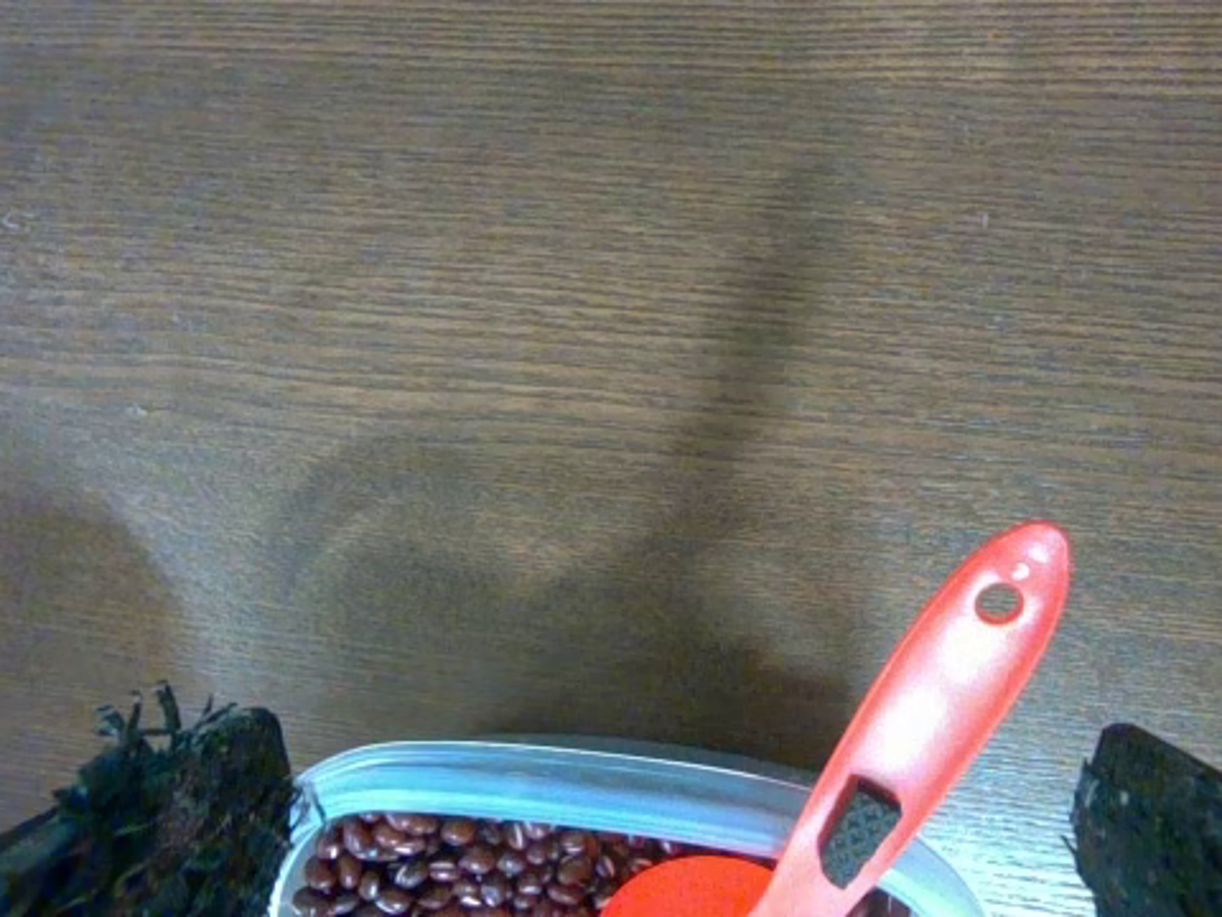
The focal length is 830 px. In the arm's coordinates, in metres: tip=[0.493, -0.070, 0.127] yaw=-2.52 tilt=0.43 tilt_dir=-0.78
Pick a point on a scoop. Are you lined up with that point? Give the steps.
Scoop: at (948, 686)
Going straight down, the gripper lands at: (734, 582)
Offset right in the picture: about 0.037 m
Offset up in the picture: about -0.001 m
Picture right, in the arm's axes = (cos(yaw), sin(yaw)) = (cos(-2.52), sin(-2.52)) = (-0.813, -0.582)
Picture up, in the arm's axes = (-sin(yaw), cos(yaw)) = (0.582, -0.813)
Move = offset right * picture right + offset up * picture up = 0.037 * (-0.813, -0.582) + (-0.001) * (0.582, -0.813) = (-0.031, -0.021) m
Target = tip + move = (0.493, -0.070) + (-0.031, -0.021) = (0.462, -0.091) m
Length of the move = sqrt((-0.031)^2 + (-0.021)^2) = 0.037 m
Lined up (within 0.02 m)? 0.037 >= 0.02, so no
